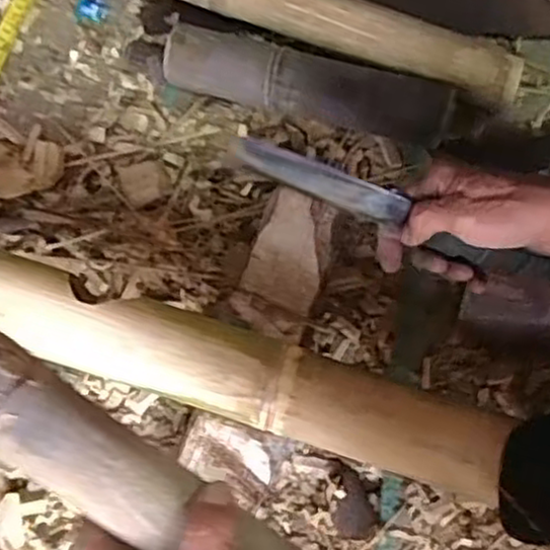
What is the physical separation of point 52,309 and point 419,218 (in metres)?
0.271

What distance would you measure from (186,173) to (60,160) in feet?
0.397

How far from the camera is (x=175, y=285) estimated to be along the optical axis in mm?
665

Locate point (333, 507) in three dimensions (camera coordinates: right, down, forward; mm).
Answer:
(48, 185, 595)

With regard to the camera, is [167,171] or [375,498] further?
[167,171]

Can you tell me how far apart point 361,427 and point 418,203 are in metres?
0.165

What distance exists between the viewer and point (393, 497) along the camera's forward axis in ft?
1.945

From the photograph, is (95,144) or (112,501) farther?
(95,144)

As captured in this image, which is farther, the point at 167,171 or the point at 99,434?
the point at 167,171

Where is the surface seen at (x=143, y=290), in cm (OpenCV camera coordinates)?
(-11.2, 1.3, 66.4)

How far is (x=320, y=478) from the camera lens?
0.612 meters

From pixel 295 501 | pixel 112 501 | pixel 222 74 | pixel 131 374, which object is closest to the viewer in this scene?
pixel 112 501

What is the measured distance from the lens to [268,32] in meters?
0.728

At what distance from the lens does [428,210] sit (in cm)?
49.7

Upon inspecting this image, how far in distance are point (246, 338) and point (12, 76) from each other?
0.380 meters

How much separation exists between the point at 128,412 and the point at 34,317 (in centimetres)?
12.3

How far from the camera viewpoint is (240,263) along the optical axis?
2.199 feet

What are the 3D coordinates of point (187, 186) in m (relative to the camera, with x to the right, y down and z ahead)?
(-0.077, -0.080, 0.686)

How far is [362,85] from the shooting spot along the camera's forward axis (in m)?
0.664

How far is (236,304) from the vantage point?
614 millimetres

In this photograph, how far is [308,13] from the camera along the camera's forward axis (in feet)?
2.217

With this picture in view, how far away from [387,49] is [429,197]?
8.32 inches

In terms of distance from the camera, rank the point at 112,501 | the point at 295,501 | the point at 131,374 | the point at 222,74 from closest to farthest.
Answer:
1. the point at 112,501
2. the point at 131,374
3. the point at 295,501
4. the point at 222,74
